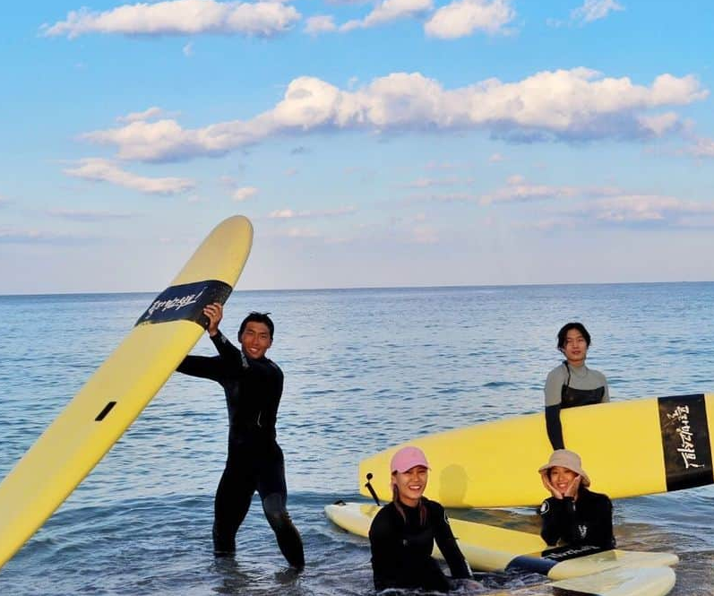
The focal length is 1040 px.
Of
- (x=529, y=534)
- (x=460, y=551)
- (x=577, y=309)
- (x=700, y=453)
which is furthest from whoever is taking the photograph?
(x=577, y=309)

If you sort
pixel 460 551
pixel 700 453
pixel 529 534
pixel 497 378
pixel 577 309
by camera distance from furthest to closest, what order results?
pixel 577 309, pixel 497 378, pixel 700 453, pixel 529 534, pixel 460 551

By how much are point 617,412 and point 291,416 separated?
8538mm

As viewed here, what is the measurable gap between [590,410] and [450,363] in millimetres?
18085

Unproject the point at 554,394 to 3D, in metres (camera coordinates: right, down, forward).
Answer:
(1.48, 0.73, 7.76)

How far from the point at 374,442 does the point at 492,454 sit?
4.71m

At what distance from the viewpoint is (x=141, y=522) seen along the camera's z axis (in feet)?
27.4

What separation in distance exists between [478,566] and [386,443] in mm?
6598

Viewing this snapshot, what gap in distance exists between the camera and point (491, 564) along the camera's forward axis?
6.25m

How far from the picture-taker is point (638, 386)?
1959cm

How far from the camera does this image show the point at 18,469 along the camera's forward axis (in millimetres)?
5937

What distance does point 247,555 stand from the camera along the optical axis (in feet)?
23.3

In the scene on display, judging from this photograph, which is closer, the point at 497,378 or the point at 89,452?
the point at 89,452

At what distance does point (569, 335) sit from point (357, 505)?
7.19ft

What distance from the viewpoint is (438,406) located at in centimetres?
1690

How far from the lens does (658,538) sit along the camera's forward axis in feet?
24.1

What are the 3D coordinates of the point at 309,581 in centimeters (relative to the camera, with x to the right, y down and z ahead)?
(-29, 176, 637)

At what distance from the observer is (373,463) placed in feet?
28.4

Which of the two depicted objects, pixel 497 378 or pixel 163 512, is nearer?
pixel 163 512

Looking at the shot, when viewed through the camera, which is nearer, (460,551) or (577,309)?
(460,551)

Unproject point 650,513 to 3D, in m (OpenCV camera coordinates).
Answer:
(2.33, 1.71, 8.18)

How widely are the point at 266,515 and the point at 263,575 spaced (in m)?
0.49

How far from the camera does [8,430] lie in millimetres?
14900
